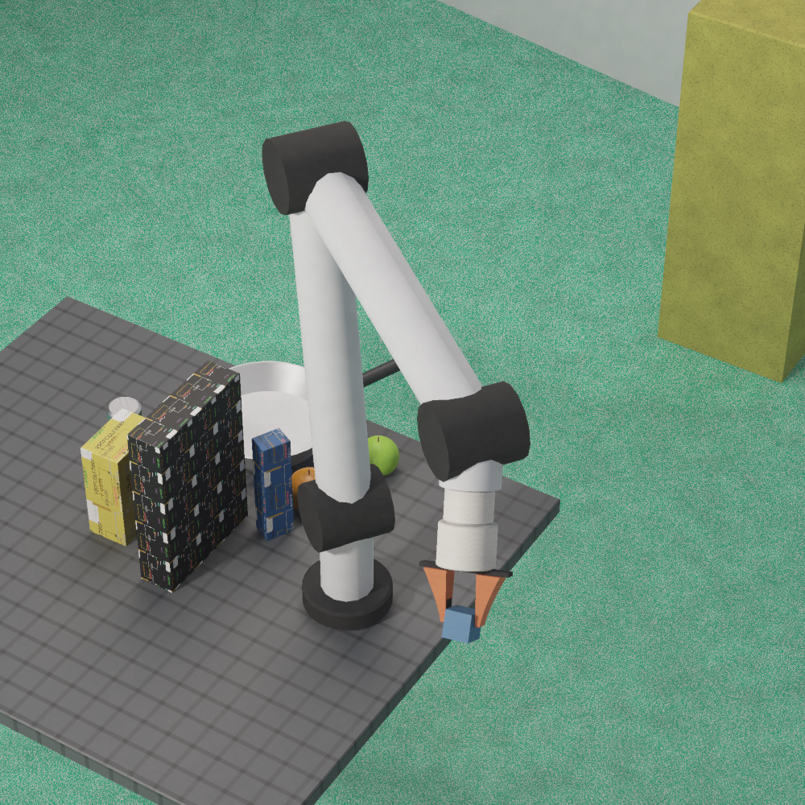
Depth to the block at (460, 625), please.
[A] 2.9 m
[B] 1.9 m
[A] 2.9 m
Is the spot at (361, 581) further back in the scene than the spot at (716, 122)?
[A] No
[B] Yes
[A] No
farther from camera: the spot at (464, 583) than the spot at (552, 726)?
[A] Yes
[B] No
[B] No
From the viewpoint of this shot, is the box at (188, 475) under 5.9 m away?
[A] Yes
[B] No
[A] Yes
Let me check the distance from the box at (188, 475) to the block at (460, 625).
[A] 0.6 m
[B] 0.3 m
[A] 0.6 m
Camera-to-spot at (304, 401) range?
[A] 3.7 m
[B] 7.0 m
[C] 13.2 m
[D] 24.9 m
[A] 3.7 m
